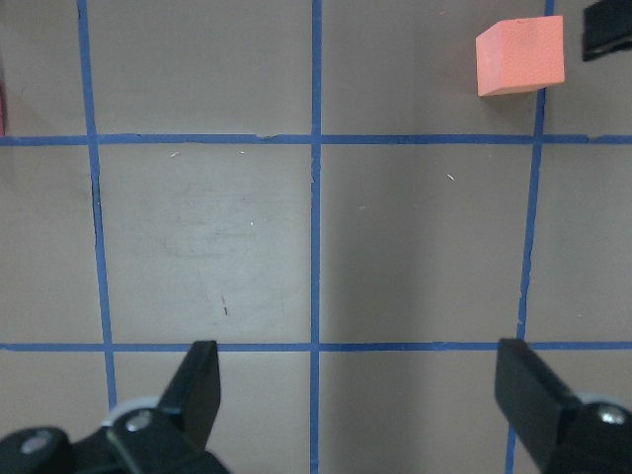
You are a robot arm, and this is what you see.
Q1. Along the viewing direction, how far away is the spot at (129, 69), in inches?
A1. 19.0 in.

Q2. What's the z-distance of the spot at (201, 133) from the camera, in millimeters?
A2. Depth: 494 mm.

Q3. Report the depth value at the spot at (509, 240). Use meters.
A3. 0.519 m, roughly.

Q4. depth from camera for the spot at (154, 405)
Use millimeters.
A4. Roughly 109 mm from the viewpoint.

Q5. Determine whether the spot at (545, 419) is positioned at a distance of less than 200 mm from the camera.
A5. yes

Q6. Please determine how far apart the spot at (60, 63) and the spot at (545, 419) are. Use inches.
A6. Estimated: 21.3 in.

